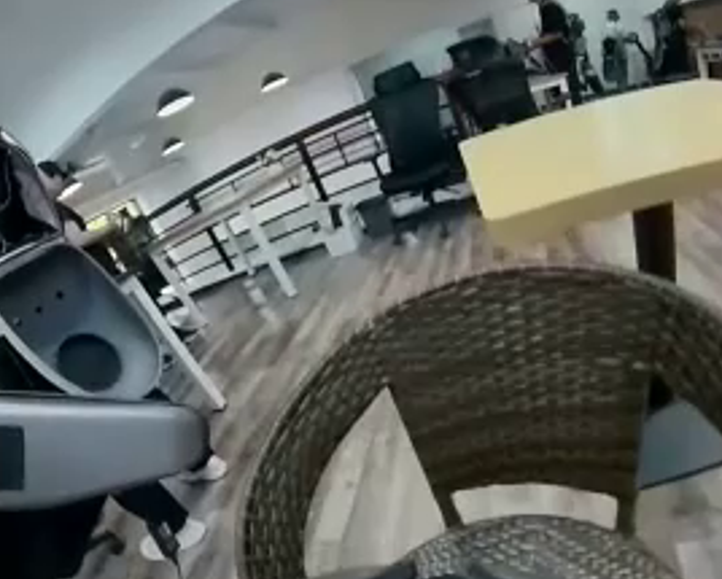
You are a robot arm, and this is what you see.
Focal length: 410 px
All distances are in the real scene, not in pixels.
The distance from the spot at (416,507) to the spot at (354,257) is 88 inches.
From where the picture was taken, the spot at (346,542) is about 36 inches away.
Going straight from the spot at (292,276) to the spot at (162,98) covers 132 inches.
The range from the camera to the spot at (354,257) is 119 inches.
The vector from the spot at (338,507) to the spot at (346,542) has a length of 5 inches.
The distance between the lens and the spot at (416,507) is 36 inches.
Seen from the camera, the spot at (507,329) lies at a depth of 15 inches.
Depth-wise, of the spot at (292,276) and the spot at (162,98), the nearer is the spot at (292,276).
